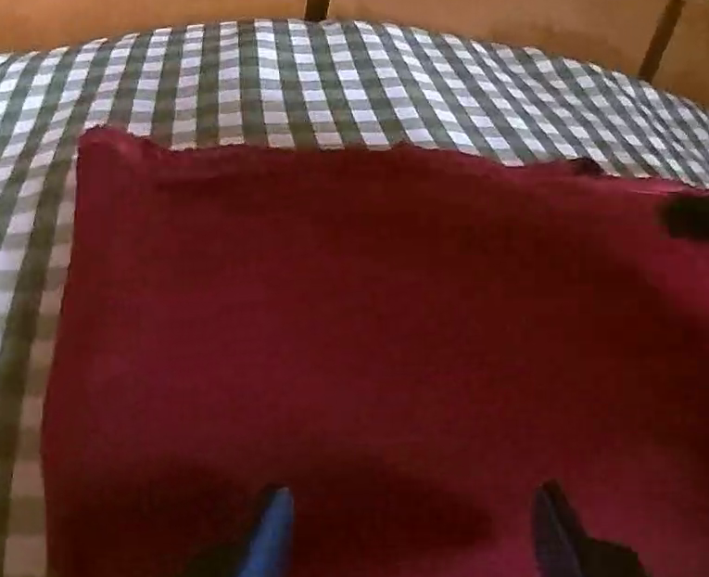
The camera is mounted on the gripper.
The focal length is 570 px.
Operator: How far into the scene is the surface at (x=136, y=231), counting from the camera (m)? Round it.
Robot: 0.21
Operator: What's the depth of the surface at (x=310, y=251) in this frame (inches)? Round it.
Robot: 8
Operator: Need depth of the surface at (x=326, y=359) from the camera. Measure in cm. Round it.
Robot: 18
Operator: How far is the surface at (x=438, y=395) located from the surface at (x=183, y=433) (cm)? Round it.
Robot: 8
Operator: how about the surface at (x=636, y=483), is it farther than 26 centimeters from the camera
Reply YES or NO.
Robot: NO
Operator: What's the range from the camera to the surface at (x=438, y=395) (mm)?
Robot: 172
